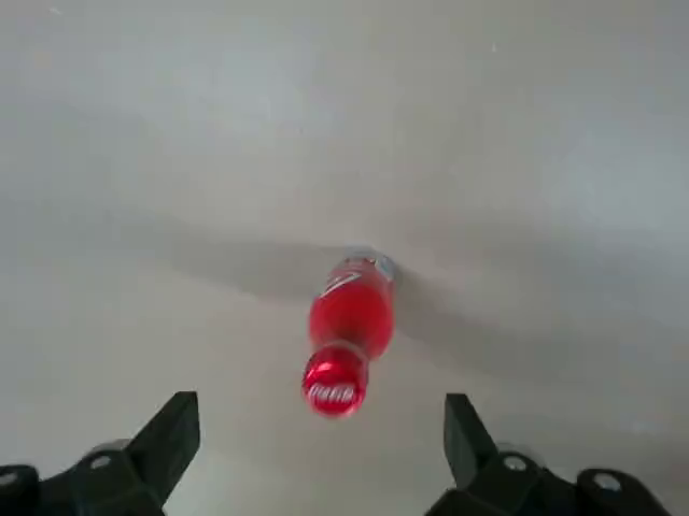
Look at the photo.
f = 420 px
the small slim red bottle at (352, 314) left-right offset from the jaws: 1.0cm to the right
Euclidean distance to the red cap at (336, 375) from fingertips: 3.1cm
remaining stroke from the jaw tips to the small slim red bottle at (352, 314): 8.3cm
